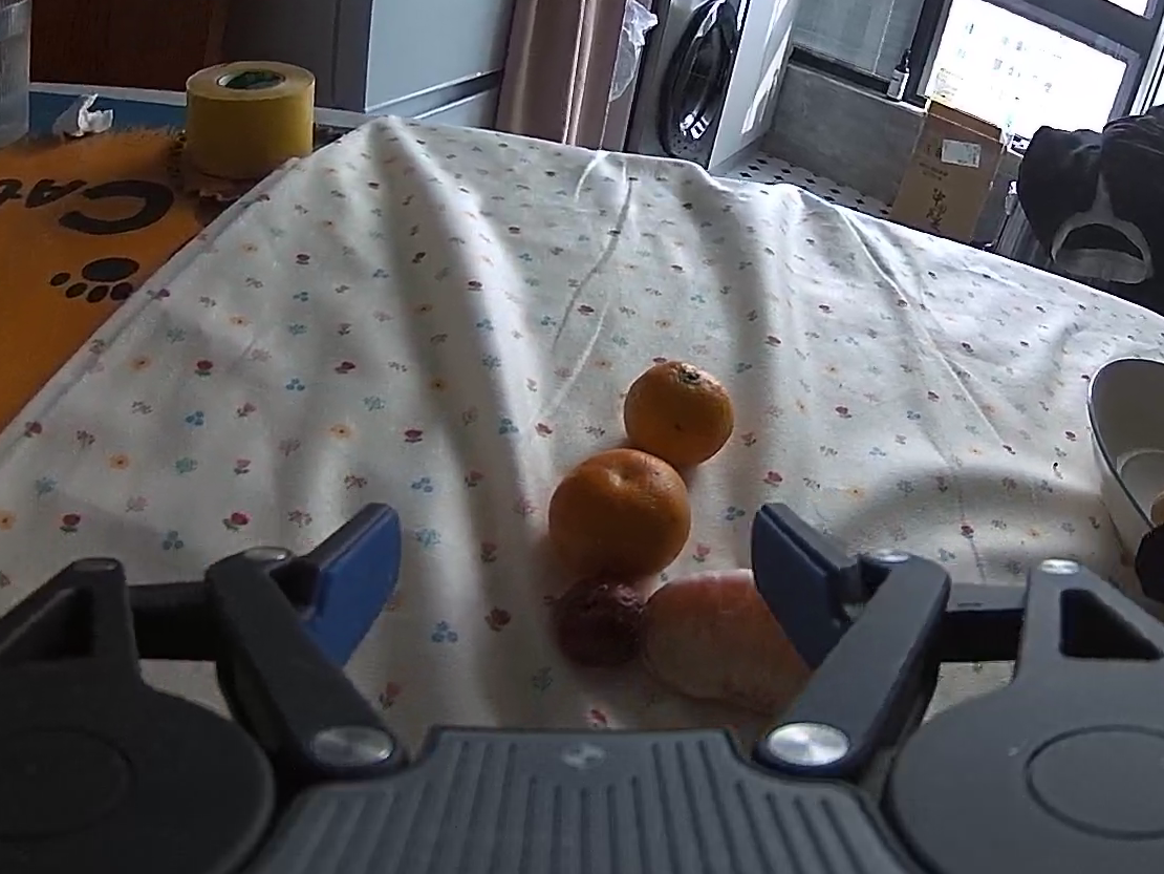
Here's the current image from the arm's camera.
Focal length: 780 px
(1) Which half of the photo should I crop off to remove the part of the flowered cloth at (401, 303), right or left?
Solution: left
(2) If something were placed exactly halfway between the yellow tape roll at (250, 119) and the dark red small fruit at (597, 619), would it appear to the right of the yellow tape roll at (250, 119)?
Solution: yes
